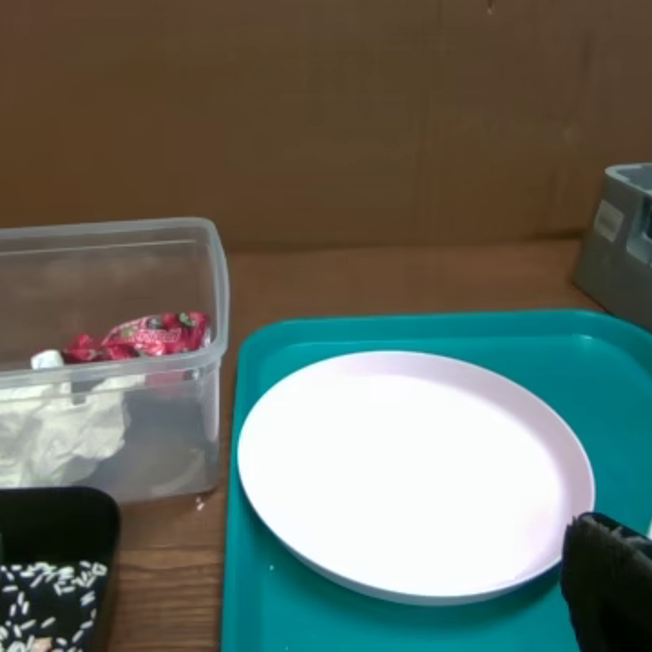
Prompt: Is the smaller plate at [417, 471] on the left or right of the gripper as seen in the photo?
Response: right

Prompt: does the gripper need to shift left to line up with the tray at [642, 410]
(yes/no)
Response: No.

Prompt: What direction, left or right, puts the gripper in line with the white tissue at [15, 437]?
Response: left

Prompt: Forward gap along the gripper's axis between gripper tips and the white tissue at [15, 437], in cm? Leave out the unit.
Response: 15.7

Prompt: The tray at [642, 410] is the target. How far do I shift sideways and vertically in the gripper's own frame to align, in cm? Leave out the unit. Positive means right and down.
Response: 23.2, 14.2

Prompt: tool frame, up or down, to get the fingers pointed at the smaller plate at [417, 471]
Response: down

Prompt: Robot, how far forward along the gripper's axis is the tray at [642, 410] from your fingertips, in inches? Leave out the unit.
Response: 9.7

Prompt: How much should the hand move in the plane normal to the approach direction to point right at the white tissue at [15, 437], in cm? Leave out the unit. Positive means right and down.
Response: -12.8, 9.7

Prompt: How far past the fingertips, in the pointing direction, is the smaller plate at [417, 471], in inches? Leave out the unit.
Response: 7.5

